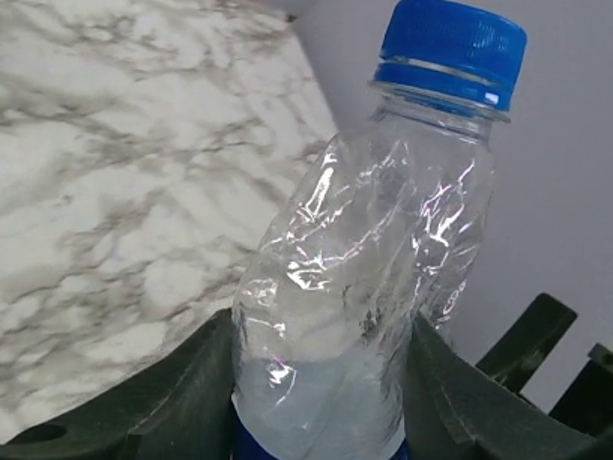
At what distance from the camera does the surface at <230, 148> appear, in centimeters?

66.6

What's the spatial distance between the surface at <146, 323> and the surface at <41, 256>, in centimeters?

9.5

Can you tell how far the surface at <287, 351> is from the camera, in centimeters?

12.9

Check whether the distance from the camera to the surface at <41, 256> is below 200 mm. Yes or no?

no

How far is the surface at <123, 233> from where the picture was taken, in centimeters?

50.9

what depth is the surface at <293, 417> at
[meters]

0.126

